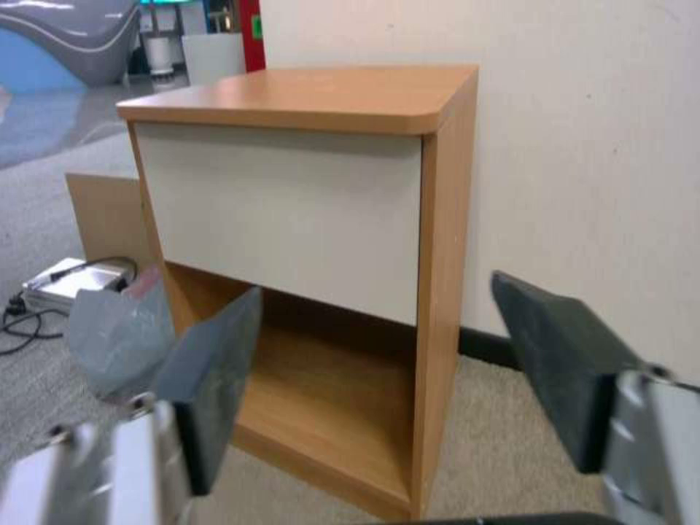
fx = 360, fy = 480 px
**Question:** Which of point (434, 473) and point (200, 113) is at the front, depth-wise?
**Answer:** point (200, 113)

**Question:** Which is at less depth: point (140, 218) or point (604, 163)?
**Answer:** point (604, 163)

**Question:** Depth ordering question: point (260, 143) in front of point (222, 229) relative to the camera?
**Answer:** yes

**Question:** What's the distance to point (79, 263) from the camera position? A rough figure will do.
**Answer:** 107 cm

**Question:** What is the distance between point (260, 143) and point (200, 113), measured point to point? A rough figure will do.
**Answer:** 7 cm

